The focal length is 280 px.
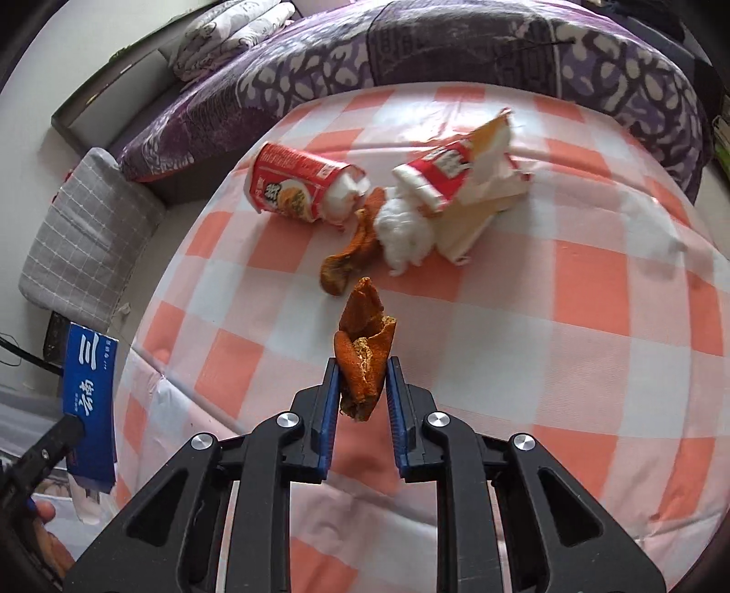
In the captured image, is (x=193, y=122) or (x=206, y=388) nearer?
(x=206, y=388)

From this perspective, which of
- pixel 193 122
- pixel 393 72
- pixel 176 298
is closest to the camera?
pixel 176 298

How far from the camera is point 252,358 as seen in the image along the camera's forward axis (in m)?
0.18

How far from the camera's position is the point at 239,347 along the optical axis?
190 mm

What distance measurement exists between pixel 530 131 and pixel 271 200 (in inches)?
8.98

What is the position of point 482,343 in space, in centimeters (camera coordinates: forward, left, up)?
(13.9, -6.2, -2.4)

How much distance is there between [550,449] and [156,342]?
0.33 metres

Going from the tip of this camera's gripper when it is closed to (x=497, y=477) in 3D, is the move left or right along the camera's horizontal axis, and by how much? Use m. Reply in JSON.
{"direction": "right", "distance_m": 0.039}

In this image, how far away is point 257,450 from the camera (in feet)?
0.20

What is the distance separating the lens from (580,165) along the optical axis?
0.15 metres

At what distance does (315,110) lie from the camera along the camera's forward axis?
1.057 feet

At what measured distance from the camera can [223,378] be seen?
0.18m

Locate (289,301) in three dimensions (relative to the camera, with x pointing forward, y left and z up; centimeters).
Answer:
(19.1, 5.3, -0.2)

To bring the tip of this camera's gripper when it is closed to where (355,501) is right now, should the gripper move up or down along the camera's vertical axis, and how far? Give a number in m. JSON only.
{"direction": "down", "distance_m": 0.073}

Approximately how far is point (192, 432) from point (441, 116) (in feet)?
1.15

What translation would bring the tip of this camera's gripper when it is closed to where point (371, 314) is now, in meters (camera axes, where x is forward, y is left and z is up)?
(-0.010, -0.001, 0.030)

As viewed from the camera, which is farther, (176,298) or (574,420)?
(176,298)

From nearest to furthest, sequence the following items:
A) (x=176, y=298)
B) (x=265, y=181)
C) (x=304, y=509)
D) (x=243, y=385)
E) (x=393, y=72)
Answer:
(x=304, y=509)
(x=243, y=385)
(x=265, y=181)
(x=176, y=298)
(x=393, y=72)

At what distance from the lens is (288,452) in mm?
68

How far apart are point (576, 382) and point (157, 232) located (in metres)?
1.36

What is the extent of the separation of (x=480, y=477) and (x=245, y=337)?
0.18m

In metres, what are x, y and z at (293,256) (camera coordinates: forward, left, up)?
(0.208, 0.054, 0.032)

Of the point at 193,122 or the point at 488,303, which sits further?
the point at 193,122

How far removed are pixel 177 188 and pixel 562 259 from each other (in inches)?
45.11

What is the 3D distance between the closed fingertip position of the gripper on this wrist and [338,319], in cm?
5.3

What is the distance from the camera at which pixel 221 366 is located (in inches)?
7.39

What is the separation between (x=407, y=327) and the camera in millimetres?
157
